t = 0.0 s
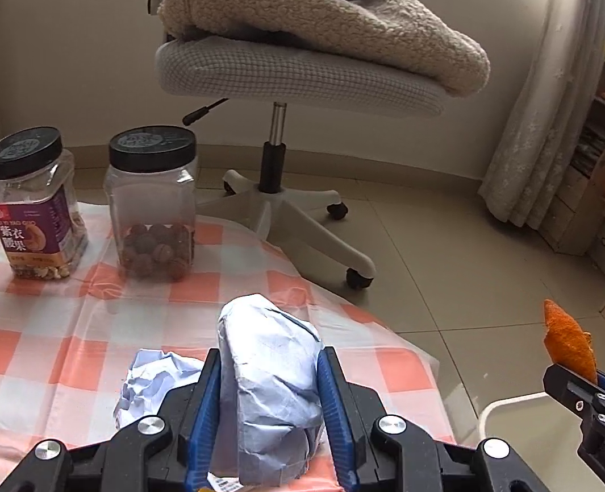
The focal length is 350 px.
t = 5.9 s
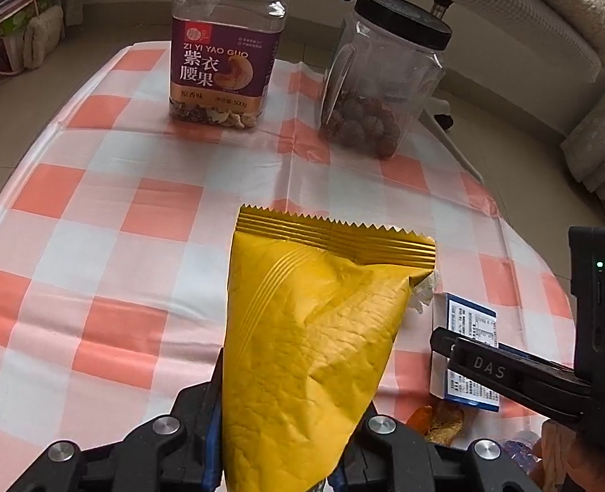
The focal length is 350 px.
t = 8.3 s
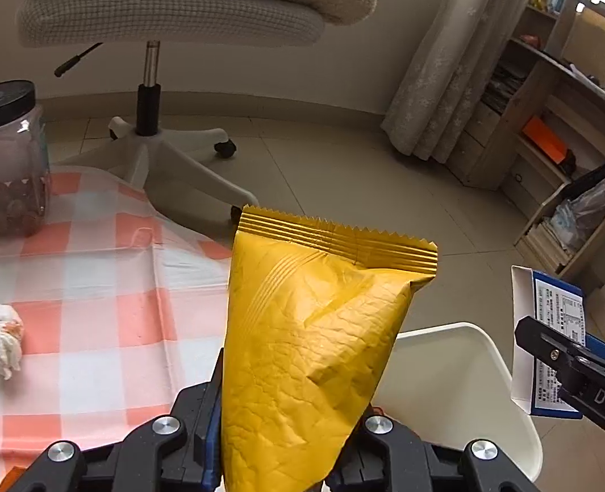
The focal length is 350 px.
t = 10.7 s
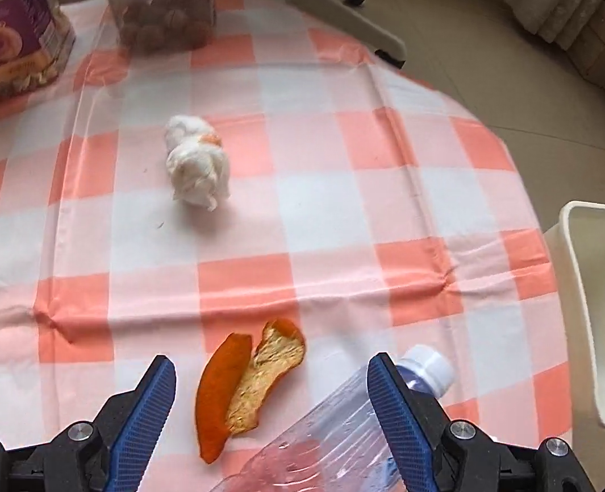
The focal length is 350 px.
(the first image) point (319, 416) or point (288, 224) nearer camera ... point (319, 416)
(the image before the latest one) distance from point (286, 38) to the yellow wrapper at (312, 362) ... 505 millimetres
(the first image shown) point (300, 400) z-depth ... 104 millimetres
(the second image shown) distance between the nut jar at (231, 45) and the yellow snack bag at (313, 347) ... 267 millimetres
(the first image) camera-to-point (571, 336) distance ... 154 millimetres
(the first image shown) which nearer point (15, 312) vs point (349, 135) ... point (15, 312)
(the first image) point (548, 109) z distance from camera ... 981 millimetres
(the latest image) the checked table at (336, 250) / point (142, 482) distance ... 183 millimetres
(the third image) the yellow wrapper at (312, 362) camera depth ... 73 millimetres
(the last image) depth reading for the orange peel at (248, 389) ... 172 millimetres
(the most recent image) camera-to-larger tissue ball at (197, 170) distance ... 184 millimetres
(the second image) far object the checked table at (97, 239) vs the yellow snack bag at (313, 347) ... the checked table
